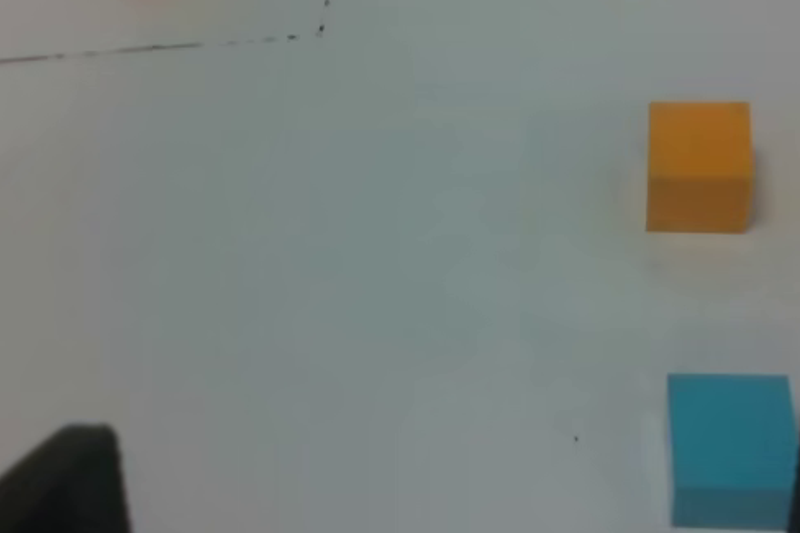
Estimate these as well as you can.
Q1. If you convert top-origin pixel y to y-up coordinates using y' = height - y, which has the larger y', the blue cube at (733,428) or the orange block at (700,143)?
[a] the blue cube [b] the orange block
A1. b

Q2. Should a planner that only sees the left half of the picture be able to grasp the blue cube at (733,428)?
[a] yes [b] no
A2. b

